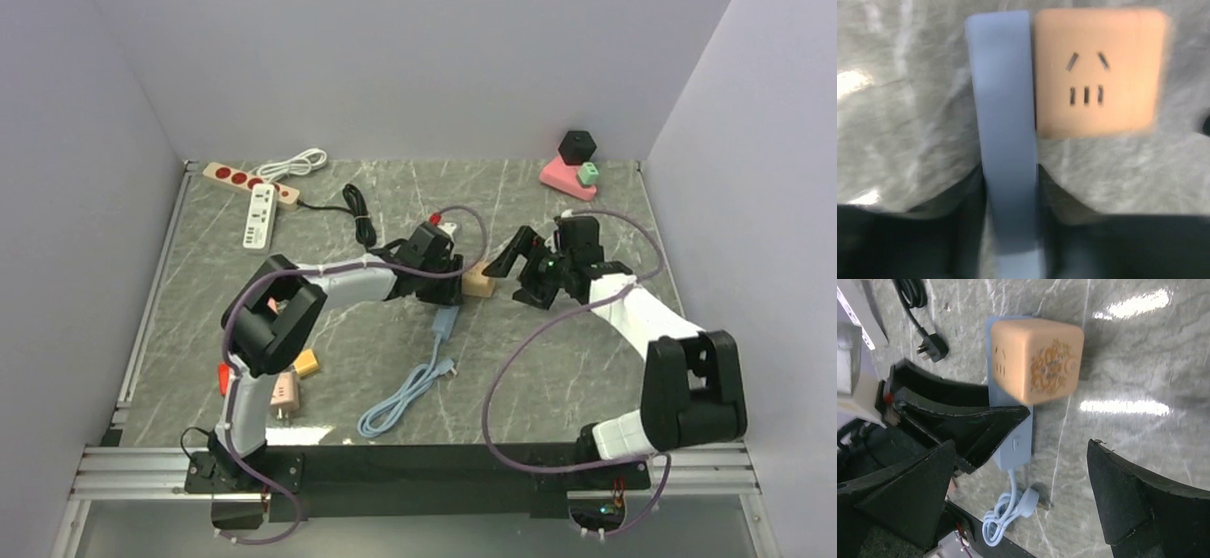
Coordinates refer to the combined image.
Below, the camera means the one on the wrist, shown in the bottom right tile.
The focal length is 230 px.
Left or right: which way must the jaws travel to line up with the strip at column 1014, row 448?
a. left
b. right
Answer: a
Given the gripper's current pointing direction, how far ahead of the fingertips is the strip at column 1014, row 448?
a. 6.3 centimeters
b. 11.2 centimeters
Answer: a
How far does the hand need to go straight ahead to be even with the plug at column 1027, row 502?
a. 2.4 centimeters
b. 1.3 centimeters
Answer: a
